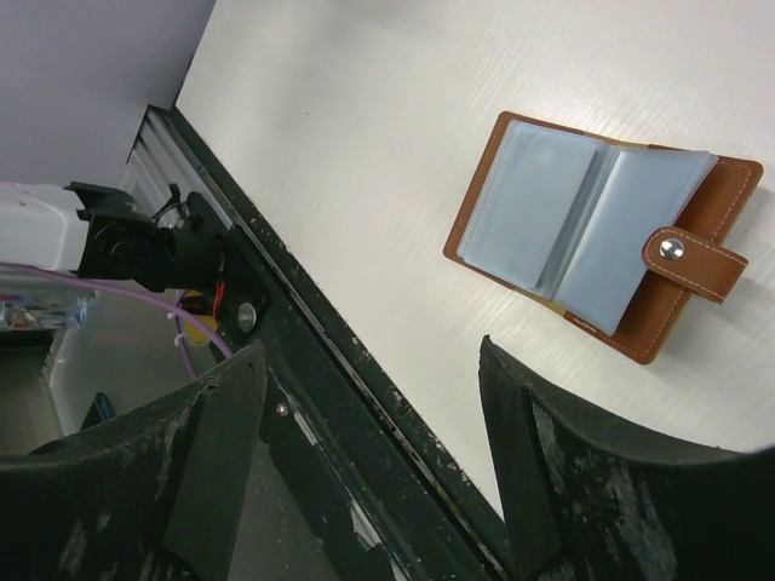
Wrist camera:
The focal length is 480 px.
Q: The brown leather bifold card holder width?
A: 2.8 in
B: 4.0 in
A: B
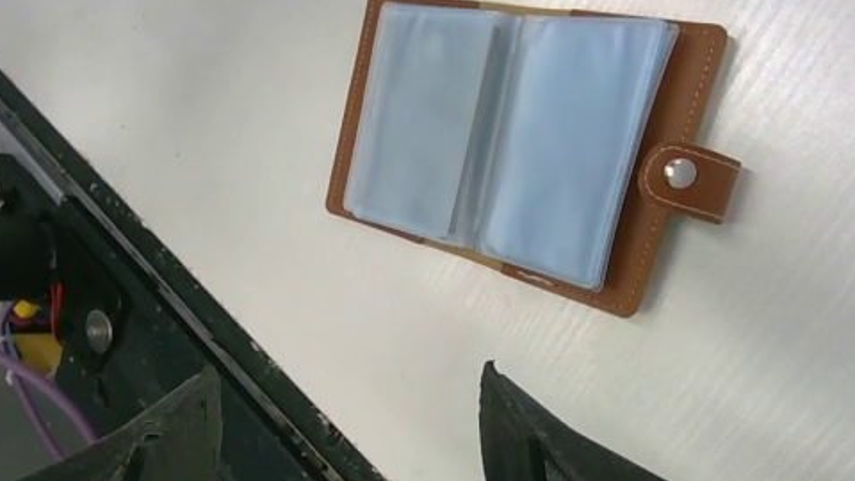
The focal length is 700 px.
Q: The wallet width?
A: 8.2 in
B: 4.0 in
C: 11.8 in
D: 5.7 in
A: B
